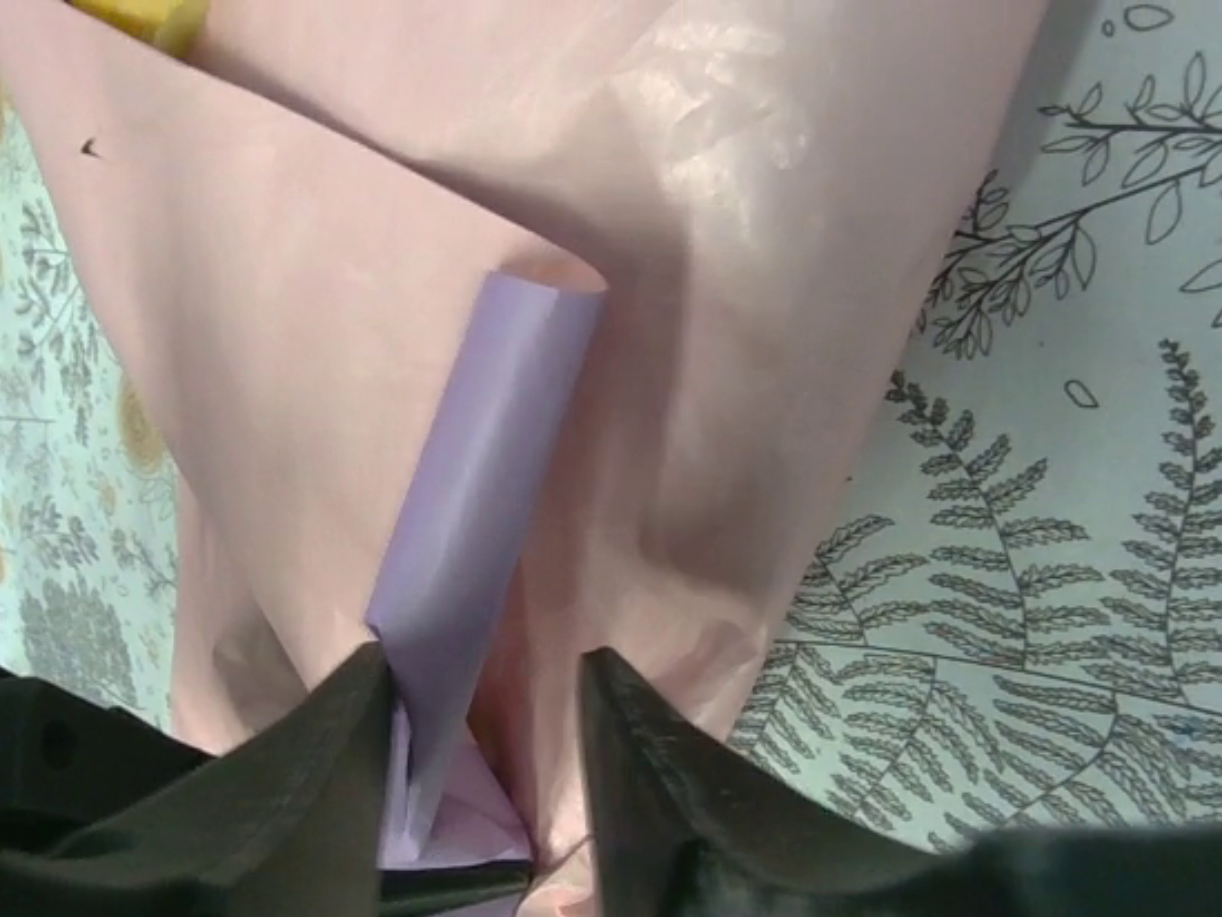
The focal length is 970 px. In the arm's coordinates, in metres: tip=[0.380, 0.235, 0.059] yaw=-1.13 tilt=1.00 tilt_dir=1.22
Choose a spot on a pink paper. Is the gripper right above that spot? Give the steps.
Pink paper: at (735, 145)
Where the gripper would land: (486, 663)
Gap right in the image ≈ 0.026 m
Gap up in the image ≈ 0.074 m
Image right, in the arm's axes = (cos(yaw), sin(yaw)) = (cos(-1.13), sin(-1.13)) = (0.427, -0.904)
Image up, in the arm's axes = (-sin(yaw), cos(yaw)) = (0.904, 0.427)
Move = gap right × image right + gap up × image up = 0.026 × (0.427, -0.904) + 0.074 × (0.904, 0.427) = (0.078, 0.008) m
Goal = tip + move = (0.380, 0.235) + (0.078, 0.008) = (0.458, 0.243) m
Distance to move = √(0.078² + 0.008²) = 0.078 m
Lined up (within 0.02 m)? 0.078 ≥ 0.02, so no
